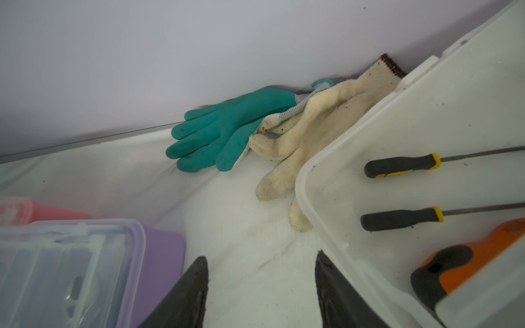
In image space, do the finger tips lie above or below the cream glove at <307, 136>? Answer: below
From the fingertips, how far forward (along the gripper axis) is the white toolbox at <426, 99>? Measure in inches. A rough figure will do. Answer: 6
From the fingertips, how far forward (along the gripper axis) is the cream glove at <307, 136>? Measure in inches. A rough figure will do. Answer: 6
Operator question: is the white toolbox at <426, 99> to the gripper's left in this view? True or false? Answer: false
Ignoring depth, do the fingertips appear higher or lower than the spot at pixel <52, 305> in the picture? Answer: higher
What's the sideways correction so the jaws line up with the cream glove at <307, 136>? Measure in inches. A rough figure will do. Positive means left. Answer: -2
